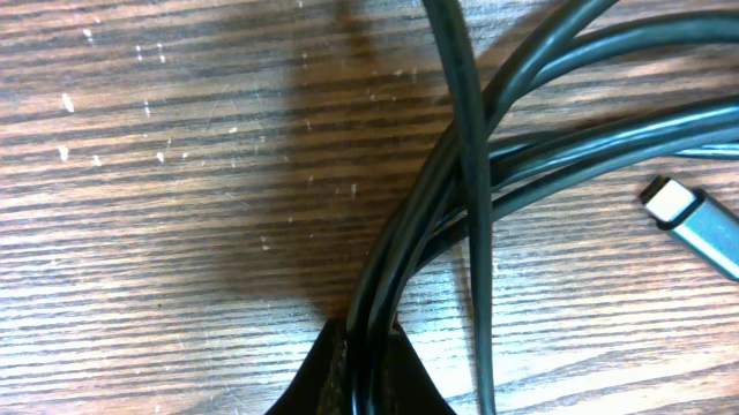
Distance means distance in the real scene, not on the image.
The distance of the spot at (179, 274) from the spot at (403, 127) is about 64 mm.
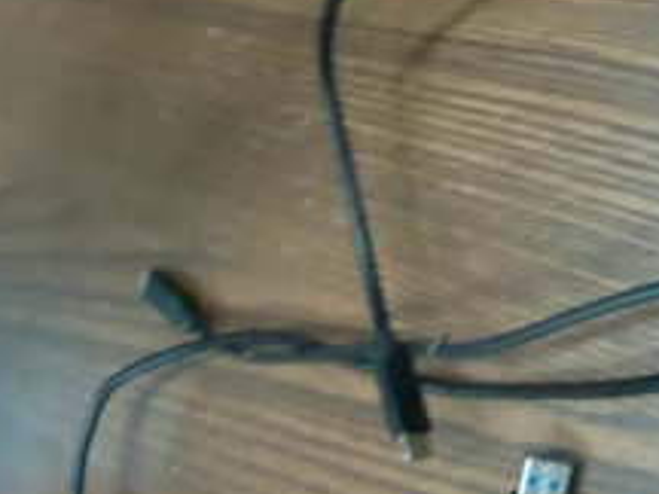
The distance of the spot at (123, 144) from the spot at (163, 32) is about 49 mm.
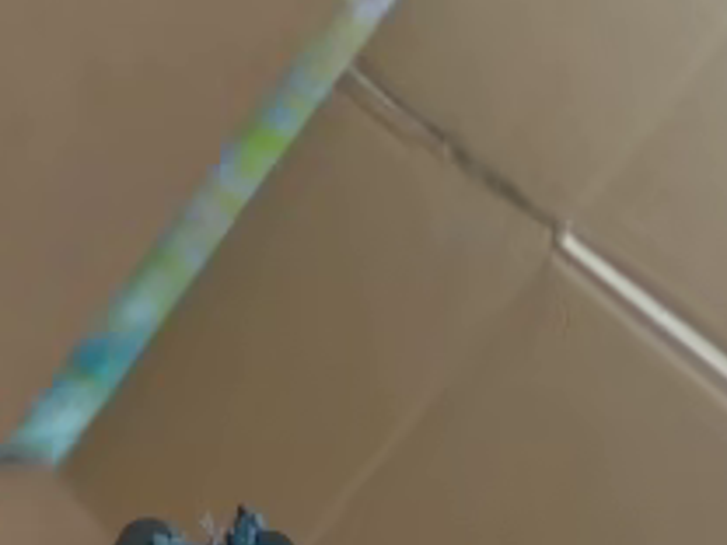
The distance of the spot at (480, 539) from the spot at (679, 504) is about 140 mm.
